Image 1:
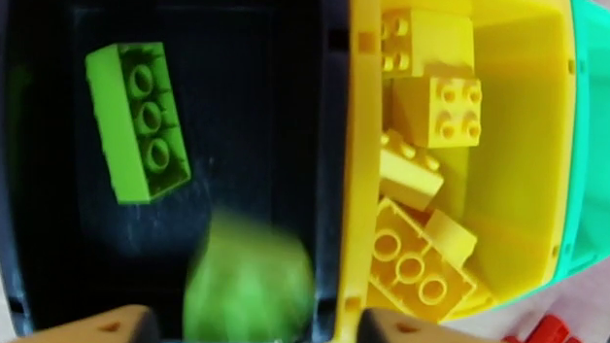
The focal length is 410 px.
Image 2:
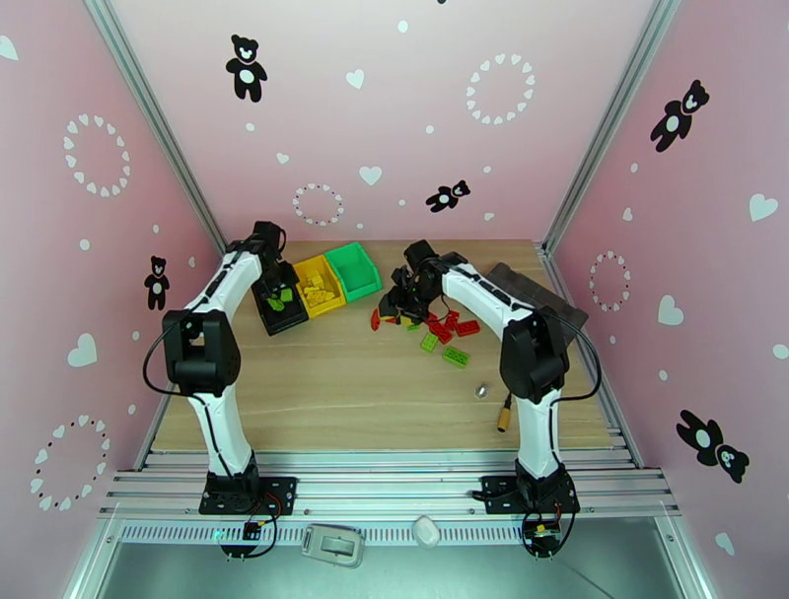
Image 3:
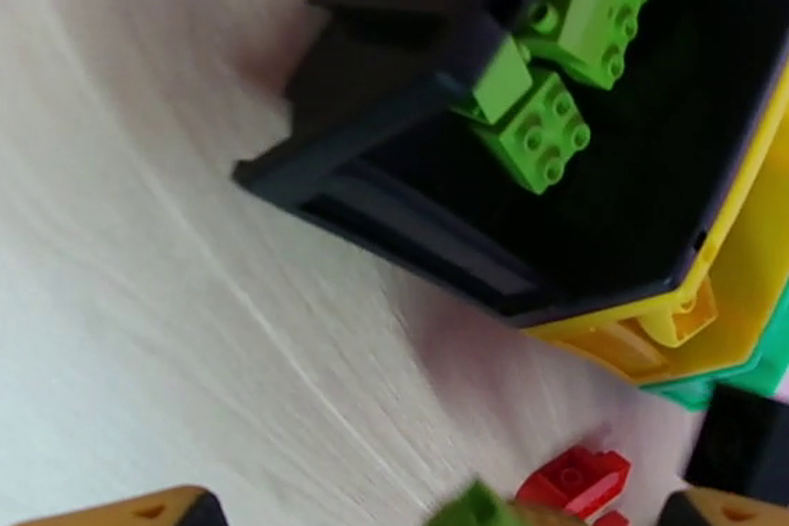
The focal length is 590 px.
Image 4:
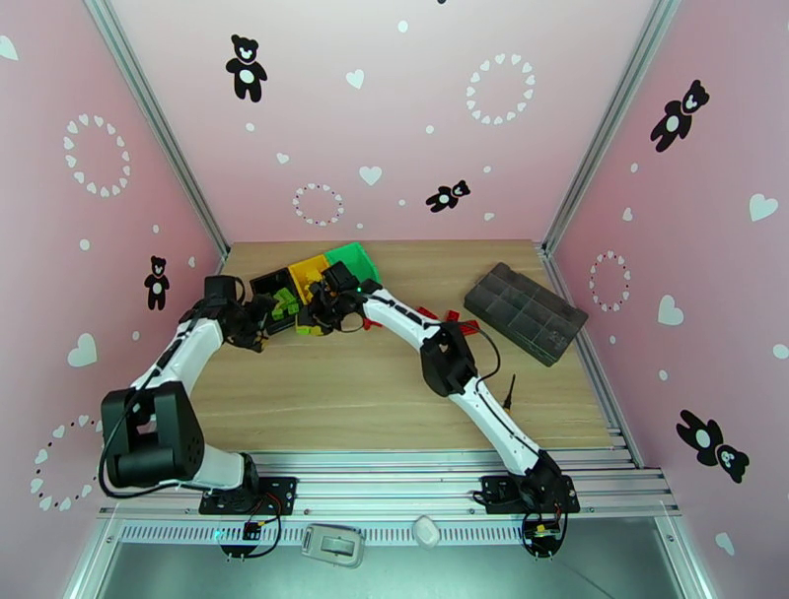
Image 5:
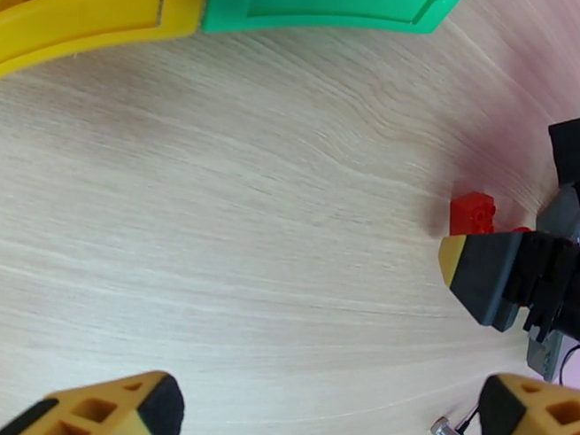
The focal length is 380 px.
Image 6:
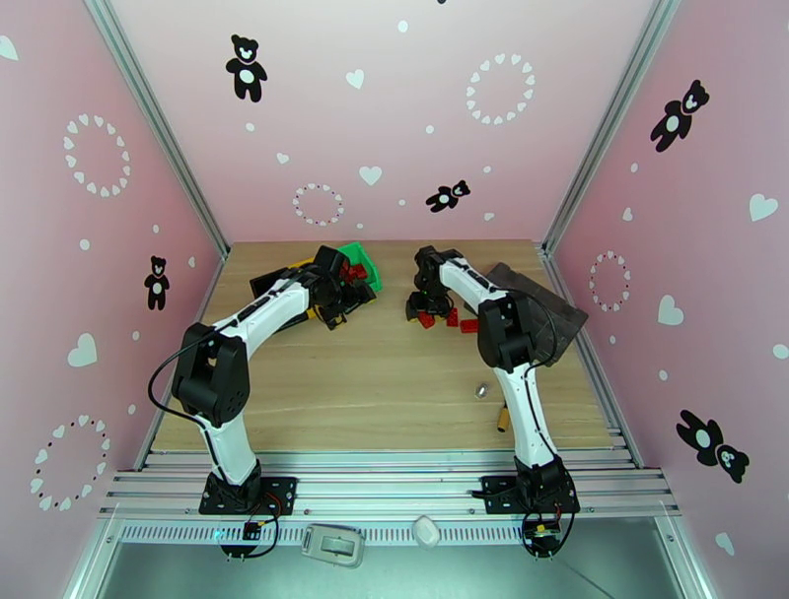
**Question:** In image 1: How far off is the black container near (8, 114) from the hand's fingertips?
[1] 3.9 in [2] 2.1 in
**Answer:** [1]

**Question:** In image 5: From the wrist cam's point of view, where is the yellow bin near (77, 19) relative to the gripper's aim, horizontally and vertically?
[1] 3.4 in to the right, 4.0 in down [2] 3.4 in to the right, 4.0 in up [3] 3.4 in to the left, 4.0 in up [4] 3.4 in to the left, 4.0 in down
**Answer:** [3]

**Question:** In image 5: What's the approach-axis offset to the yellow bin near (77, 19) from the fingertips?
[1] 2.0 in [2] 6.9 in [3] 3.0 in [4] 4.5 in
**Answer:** [1]

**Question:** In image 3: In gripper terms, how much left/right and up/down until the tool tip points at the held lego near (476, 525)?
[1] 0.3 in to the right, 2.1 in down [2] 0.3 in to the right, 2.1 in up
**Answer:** [1]

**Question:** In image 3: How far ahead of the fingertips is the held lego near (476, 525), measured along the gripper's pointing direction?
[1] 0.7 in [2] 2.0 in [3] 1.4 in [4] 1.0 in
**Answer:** [3]

